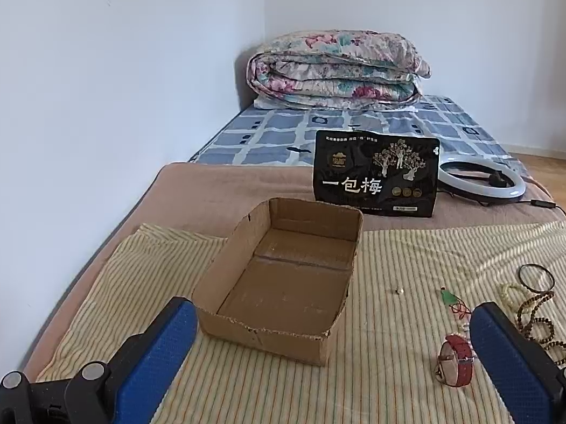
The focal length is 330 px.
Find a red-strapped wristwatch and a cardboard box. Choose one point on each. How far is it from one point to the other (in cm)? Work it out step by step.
Red-strapped wristwatch: pixel (455, 360), depth ≈ 31.1 cm
Cardboard box: pixel (273, 292), depth ≈ 44.7 cm
Gap across the image ≈ 21.8 cm
Depth gap = 44.7 − 31.1 = 13.6 cm
Total distance = √(gap across the image² + depth gap²) = √(21.8² + 13.6²) = 25.7 cm
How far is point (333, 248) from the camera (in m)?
0.528
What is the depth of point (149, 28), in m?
0.599
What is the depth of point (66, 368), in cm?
29.3
